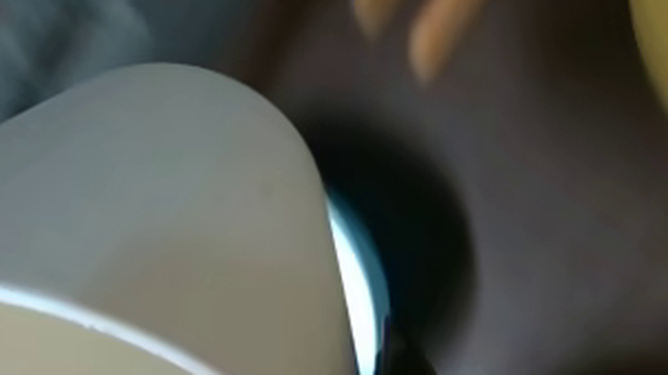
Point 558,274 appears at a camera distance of 256 millimetres.
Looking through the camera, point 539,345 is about 259 millimetres away.
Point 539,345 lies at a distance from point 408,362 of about 193 millimetres.
